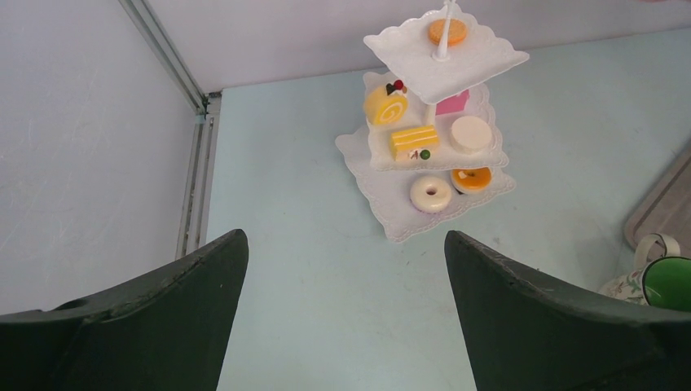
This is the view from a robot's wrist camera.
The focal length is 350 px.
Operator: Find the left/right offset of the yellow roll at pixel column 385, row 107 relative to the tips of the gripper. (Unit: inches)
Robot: Right: 2 inches
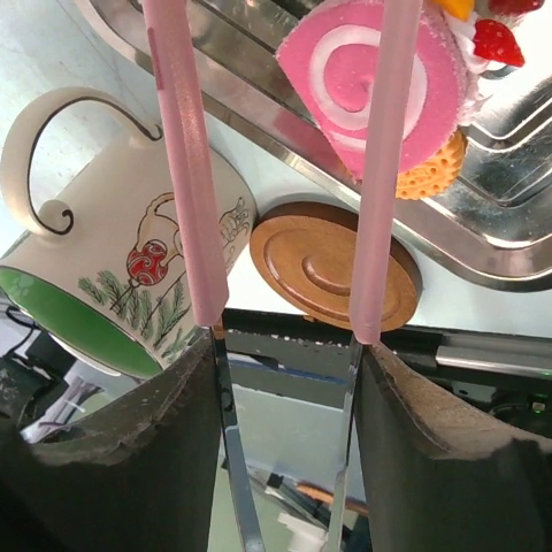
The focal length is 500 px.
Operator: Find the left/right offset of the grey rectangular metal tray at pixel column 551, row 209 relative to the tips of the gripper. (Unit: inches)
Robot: Right: 4 inches
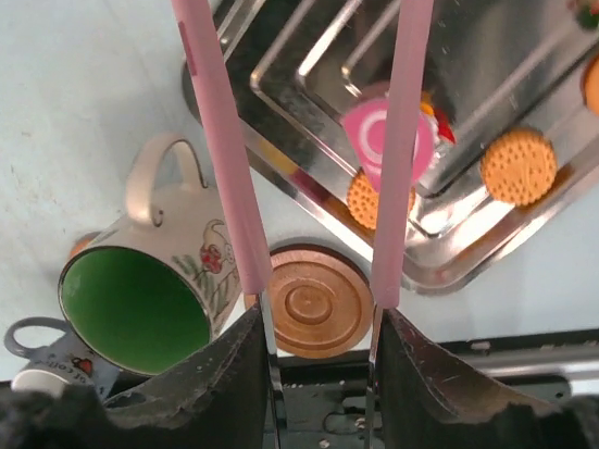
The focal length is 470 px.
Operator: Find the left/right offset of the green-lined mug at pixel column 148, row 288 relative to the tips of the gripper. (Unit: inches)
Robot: Left: 5 inches
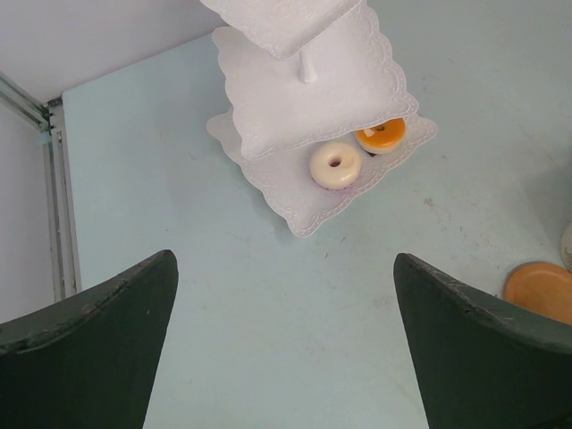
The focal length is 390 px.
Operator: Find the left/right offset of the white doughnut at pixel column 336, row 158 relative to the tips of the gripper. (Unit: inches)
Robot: Right: 3 inches
